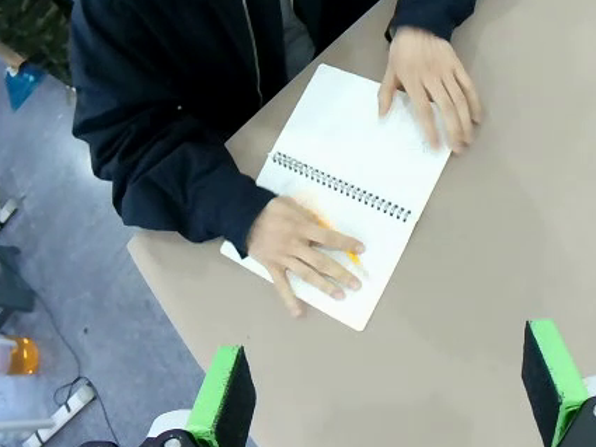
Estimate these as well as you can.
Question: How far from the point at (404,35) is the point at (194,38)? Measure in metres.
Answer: Just about 0.260 m.

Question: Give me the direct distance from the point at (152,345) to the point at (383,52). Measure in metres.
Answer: roughly 1.393 m

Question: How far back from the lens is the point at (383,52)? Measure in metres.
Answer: 0.619 m from the camera.

